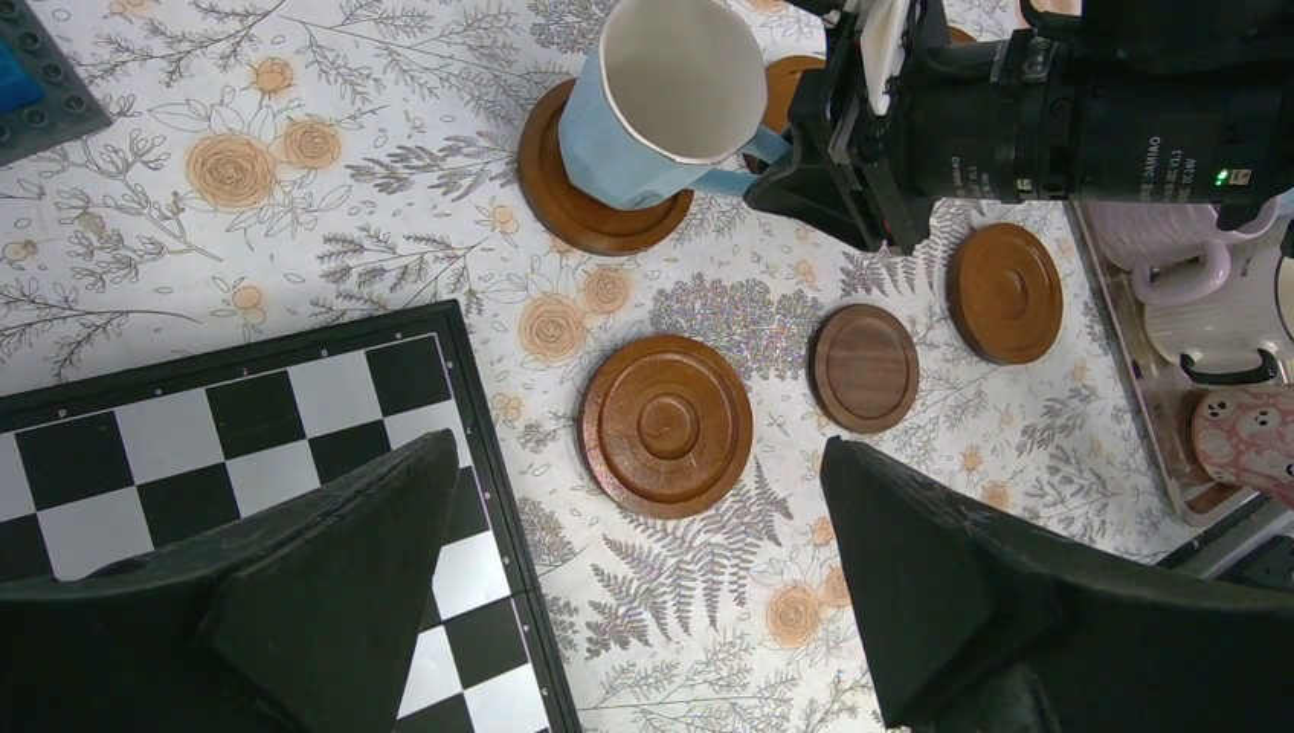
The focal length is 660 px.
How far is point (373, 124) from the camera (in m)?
0.357
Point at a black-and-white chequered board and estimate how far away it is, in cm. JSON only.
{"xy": [154, 451], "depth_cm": 29.3}
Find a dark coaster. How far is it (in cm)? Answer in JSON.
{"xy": [864, 374], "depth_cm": 44.9}
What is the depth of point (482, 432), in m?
0.343
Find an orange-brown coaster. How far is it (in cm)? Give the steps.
Location: (667, 420)
Opposite edges: (666, 336), (666, 518)
Span in pixels = 518 − 336 = 182 px
True span ≈ 10.8 cm
Distance from the camera = focal length × true span ÷ span in pixels = 660 × 10.8 ÷ 182 = 39.2 cm
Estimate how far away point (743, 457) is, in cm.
40.6
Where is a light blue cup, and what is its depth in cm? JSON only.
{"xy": [667, 103], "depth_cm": 33.9}
